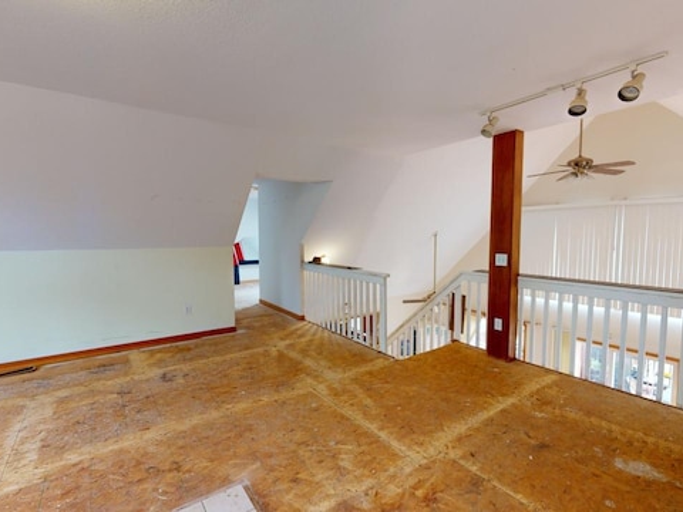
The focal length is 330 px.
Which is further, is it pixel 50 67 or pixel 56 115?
pixel 56 115

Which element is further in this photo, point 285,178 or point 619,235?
point 619,235

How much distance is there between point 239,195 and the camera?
12.5 ft

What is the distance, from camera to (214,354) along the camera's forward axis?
362 centimetres

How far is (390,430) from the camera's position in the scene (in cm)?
212

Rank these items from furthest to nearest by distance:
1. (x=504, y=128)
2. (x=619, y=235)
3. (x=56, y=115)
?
(x=619, y=235) → (x=504, y=128) → (x=56, y=115)

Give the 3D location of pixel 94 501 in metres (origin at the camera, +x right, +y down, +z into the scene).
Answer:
(-1.18, 1.17, 1.60)

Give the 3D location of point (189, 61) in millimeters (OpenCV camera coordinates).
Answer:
(-884, -1133, 1947)

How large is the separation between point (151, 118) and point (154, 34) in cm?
126

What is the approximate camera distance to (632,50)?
1.83 meters

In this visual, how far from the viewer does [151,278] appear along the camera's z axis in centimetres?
401

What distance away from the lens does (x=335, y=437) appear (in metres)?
2.06

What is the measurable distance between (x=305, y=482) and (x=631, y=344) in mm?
6623

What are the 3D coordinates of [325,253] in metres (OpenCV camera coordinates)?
(-0.26, -0.04, 5.26)

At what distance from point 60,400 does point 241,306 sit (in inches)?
134

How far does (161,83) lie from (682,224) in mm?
7291

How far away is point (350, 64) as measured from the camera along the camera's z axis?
198cm

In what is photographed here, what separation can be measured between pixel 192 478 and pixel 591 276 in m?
7.20

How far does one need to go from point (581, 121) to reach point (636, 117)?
107 cm

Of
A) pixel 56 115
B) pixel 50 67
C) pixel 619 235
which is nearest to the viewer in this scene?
pixel 50 67

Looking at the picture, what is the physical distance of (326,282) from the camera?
15.3ft

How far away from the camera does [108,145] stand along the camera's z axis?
2.81 metres

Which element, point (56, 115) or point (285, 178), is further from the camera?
point (285, 178)
